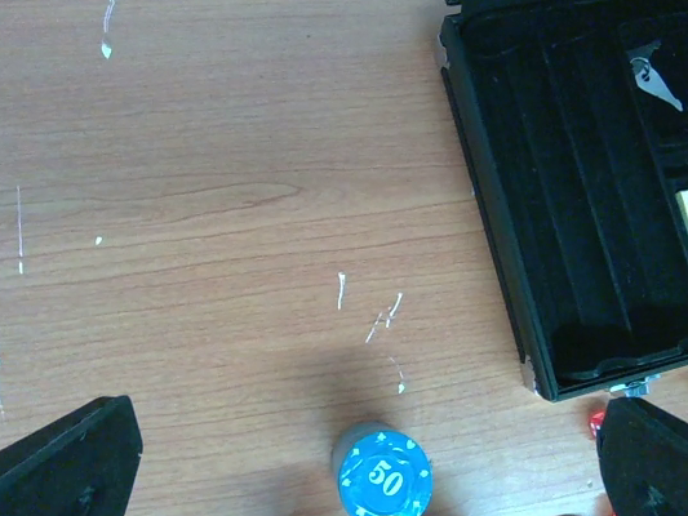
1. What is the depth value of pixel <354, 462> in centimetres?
20.3
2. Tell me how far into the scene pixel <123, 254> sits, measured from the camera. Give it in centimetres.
26.7
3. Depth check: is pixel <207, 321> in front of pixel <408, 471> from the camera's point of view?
No
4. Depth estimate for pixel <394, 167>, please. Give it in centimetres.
28.0
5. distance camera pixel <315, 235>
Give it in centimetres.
27.3
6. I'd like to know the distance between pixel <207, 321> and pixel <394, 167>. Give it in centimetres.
13.0
